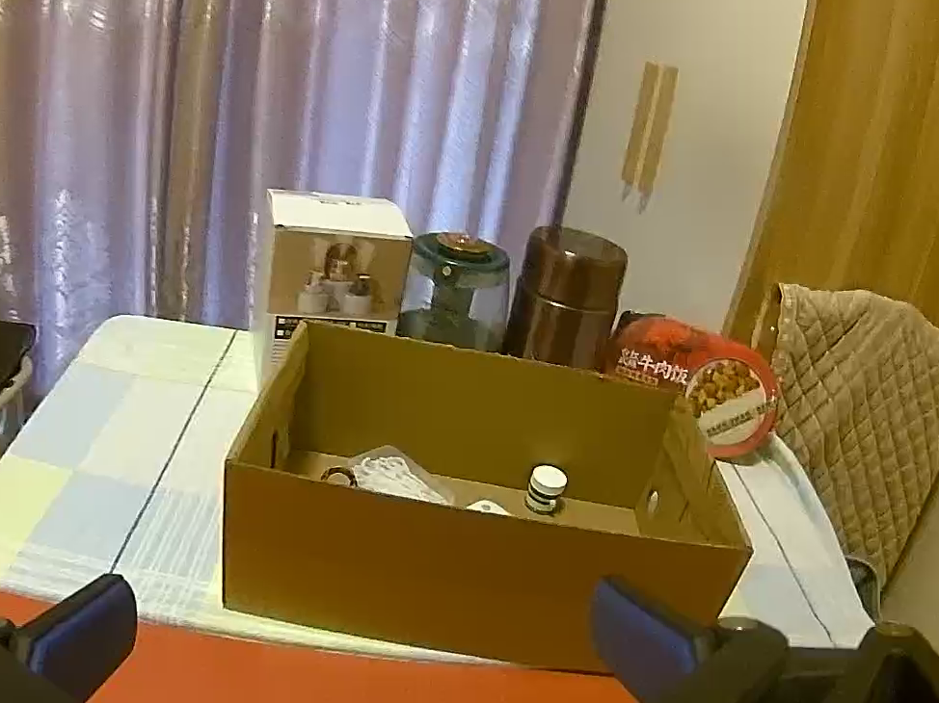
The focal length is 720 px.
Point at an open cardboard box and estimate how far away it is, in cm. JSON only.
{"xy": [481, 567], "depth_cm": 42.2}
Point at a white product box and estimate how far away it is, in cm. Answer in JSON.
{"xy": [335, 275], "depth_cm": 66.2}
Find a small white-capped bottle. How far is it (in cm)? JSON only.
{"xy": [548, 487], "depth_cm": 59.9}
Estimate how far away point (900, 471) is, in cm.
82.3
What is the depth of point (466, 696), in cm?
43.8
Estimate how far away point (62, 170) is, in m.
1.511
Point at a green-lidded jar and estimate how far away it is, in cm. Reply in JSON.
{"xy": [458, 284], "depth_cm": 68.7}
